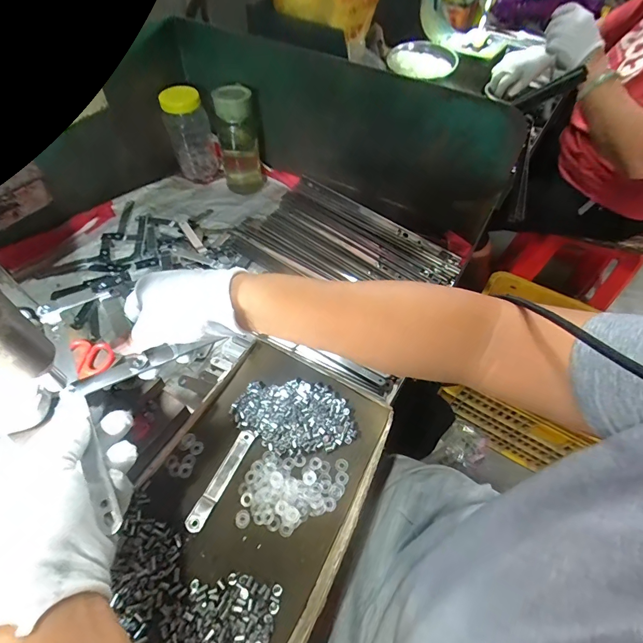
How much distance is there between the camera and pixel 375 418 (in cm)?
38.8

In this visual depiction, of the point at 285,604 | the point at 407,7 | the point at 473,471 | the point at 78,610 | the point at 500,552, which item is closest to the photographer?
the point at 78,610

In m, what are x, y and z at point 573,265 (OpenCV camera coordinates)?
(1.017, -0.227, 1.484)

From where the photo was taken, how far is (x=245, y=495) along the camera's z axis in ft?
1.143

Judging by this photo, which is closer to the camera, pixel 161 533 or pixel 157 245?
pixel 161 533

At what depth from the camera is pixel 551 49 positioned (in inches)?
29.79

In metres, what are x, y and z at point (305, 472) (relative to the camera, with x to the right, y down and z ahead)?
(-0.016, 0.149, 0.362)

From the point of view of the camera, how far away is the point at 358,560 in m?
0.451

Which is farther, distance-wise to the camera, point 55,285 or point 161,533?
point 55,285

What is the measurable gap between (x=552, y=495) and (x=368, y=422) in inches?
6.80

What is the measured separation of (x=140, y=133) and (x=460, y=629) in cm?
92.7

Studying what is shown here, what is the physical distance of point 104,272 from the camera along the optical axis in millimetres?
603

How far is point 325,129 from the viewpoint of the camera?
0.641m

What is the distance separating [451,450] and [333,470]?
0.791m

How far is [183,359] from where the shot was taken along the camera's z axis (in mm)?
329

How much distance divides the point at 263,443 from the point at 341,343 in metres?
0.151

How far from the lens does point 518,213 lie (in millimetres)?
786

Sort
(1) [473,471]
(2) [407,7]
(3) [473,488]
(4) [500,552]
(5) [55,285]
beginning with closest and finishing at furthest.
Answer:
(4) [500,552]
(3) [473,488]
(5) [55,285]
(2) [407,7]
(1) [473,471]

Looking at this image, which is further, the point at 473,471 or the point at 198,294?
the point at 473,471

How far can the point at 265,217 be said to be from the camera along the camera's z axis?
675 millimetres

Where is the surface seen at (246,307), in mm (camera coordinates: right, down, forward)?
(-58, -11, 285)

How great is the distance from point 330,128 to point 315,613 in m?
0.663

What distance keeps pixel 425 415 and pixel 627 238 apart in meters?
0.876
